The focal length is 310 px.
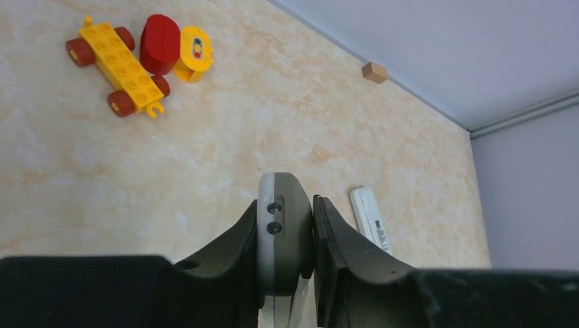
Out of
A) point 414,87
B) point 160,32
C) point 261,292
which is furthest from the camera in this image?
point 414,87

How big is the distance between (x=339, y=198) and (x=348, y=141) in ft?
0.36

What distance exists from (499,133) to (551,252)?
0.33m

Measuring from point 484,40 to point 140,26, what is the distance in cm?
62.4

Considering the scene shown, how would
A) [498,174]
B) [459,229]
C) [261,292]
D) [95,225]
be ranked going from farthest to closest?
[498,174] > [459,229] > [95,225] > [261,292]

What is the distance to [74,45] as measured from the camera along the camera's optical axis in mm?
312

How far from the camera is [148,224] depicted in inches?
12.79

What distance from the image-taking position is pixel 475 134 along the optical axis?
902 millimetres

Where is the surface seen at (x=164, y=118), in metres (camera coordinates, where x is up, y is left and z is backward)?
(0.053, 0.147, -0.368)

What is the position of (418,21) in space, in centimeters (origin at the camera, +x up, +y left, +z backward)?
(27.0, -24.4, -58.4)

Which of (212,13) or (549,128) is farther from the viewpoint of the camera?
(549,128)

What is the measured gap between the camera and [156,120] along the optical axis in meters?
0.36

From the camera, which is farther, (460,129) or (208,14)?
(460,129)

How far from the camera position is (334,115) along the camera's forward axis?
54.9cm

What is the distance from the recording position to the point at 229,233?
10.1 centimetres

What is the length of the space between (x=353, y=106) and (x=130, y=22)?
385 millimetres

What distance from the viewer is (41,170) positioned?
286mm

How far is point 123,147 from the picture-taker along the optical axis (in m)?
0.33

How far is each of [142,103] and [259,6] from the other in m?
0.29

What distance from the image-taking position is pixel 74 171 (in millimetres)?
301

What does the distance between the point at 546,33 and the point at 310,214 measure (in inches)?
28.55

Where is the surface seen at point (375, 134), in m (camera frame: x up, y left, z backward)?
(0.057, -0.167, -0.604)

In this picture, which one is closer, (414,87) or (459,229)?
(459,229)
